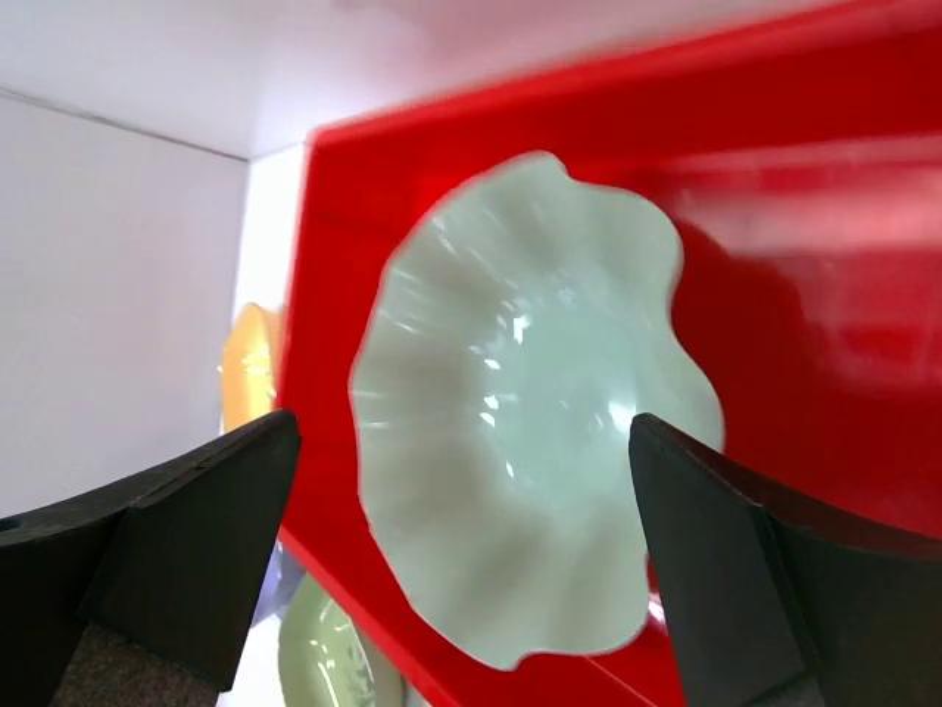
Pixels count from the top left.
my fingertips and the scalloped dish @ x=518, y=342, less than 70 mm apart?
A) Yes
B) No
B) No
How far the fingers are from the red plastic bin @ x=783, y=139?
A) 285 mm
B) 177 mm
B) 177 mm
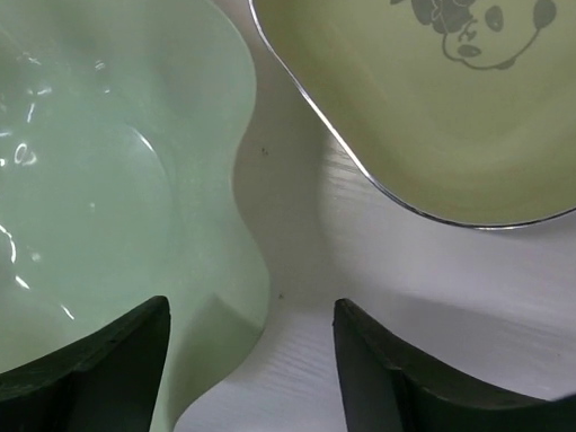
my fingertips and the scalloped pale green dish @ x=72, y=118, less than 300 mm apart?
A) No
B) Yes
B) Yes
